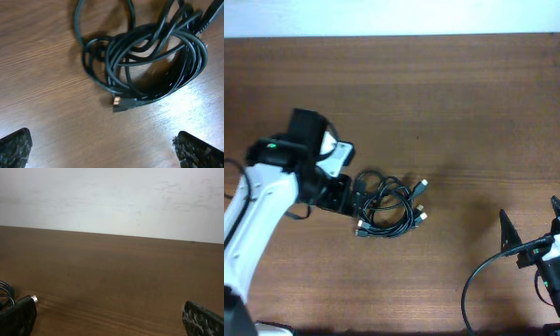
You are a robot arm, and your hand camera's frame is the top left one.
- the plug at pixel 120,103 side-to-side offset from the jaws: 18mm right
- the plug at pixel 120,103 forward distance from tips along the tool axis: 85mm
